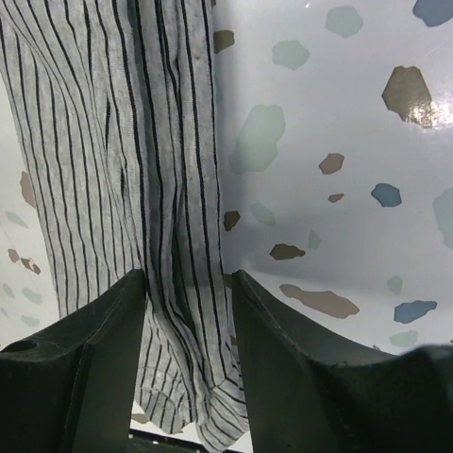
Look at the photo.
[request] Please say if the striped cloth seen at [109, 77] is on the left or right of the tool.
(A) right
(B) left
[reply] (B) left
[request] tcp to the striped cloth along the approach axis, how far
(A) 0.04 m
(B) 0.06 m
(C) 0.09 m
[reply] (A) 0.04 m
